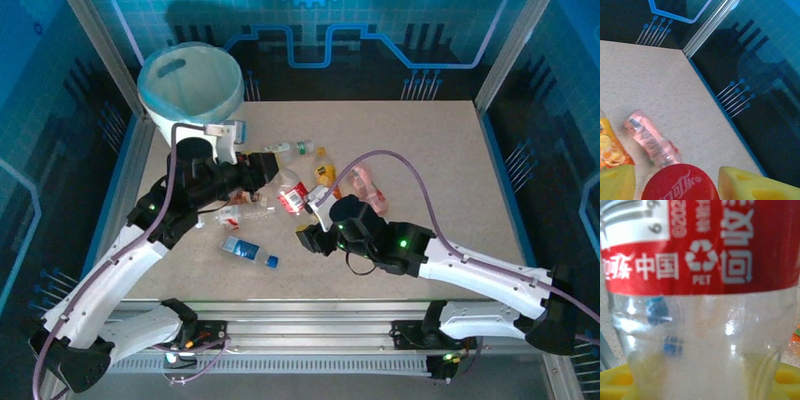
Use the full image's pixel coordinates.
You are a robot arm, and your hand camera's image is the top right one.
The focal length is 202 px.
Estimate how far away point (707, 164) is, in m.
0.600
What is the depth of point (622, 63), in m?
0.659
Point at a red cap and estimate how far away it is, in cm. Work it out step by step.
Location: (681, 198)
Opposite edges: (642, 194), (718, 194)
Size in pixels = 718 - 642 = 76 px
Physical size ≈ 3.4 cm
Distance = focal length * physical size / size in pixels = 202 * 3.4 / 76 = 9.0 cm
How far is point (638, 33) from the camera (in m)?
0.725
